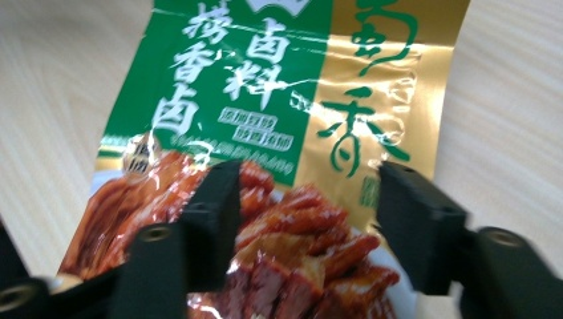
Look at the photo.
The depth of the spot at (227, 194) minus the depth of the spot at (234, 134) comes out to -3 inches.
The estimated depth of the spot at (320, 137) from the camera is 6 inches.
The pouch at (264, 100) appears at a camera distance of 6 inches.
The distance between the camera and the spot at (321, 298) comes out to 5 inches.
